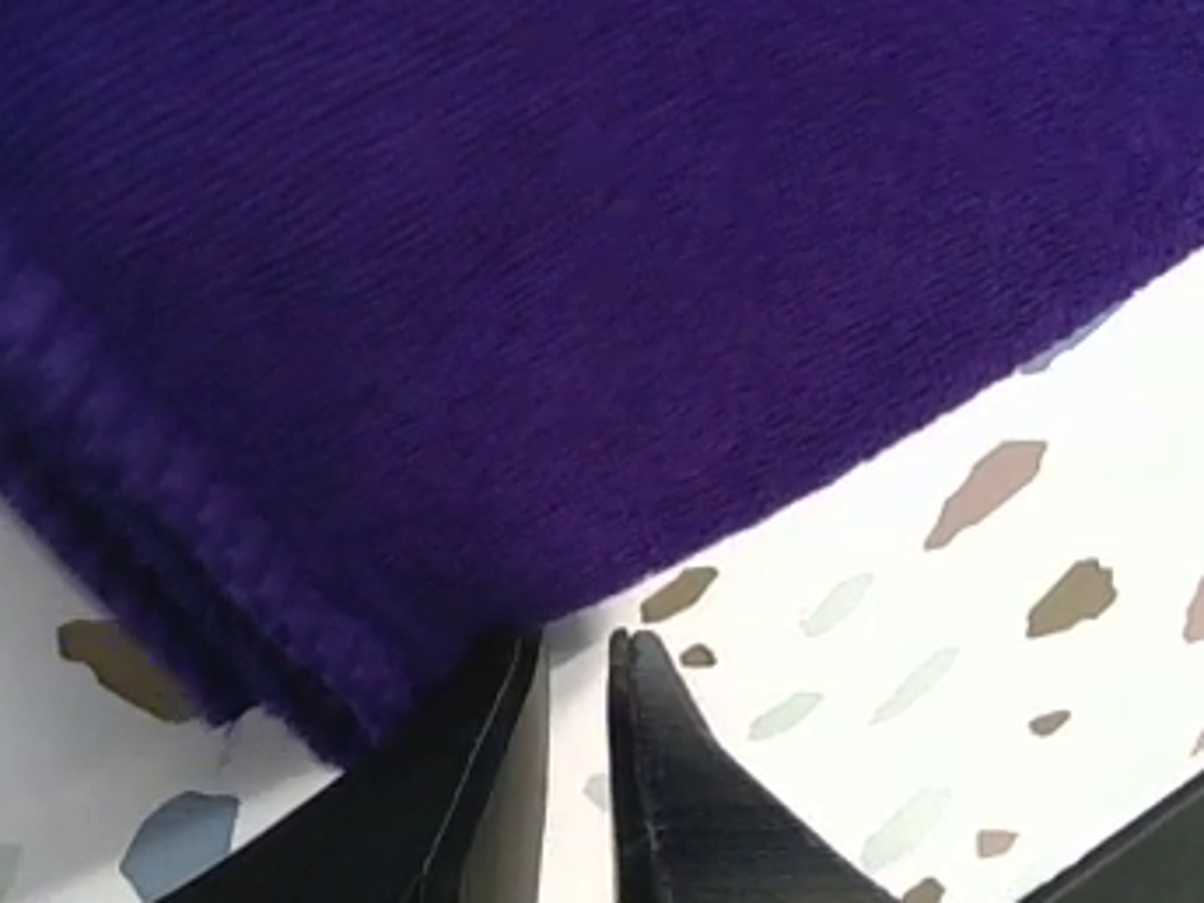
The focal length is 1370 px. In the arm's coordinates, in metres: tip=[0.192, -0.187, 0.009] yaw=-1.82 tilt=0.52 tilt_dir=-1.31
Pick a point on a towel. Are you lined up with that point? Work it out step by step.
Towel: pixel (425, 82)
Going straight down, the gripper lands at: (570, 649)
Gap right in the picture ≈ -0.010 m
Gap up in the picture ≈ 0.064 m
Picture right, in the arm's axes = (cos(yaw), sin(yaw)) = (cos(-1.82), sin(-1.82)) = (-0.247, -0.969)
Picture up, in the arm's axes = (-sin(yaw), cos(yaw)) = (0.969, -0.247)
Move = gap right × picture right + gap up × picture up = -0.010 × (-0.247, -0.969) + 0.064 × (0.969, -0.247) = (0.064, -0.006) m
New position = tip + move = (0.192, -0.187) + (0.064, -0.006) = (0.256, -0.193) m
Distance to move = √(0.064² + (-0.006)²) = 0.064 m
Lined up (within 0.02 m)? 0.064 ≥ 0.02, so no
